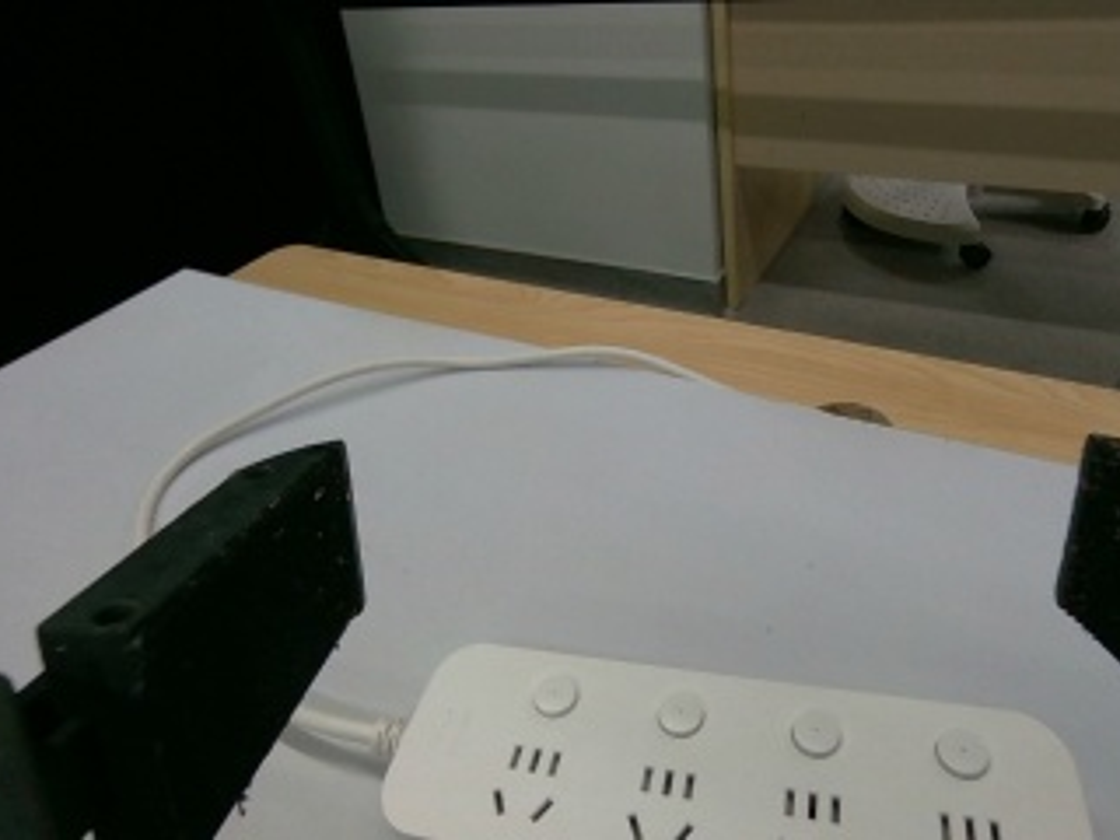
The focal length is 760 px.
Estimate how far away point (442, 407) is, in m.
0.460
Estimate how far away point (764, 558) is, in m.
0.335
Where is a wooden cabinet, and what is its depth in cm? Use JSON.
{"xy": [1034, 89], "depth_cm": 121.5}
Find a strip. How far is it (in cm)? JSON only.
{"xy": [722, 750], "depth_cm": 23.4}
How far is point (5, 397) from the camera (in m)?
0.535
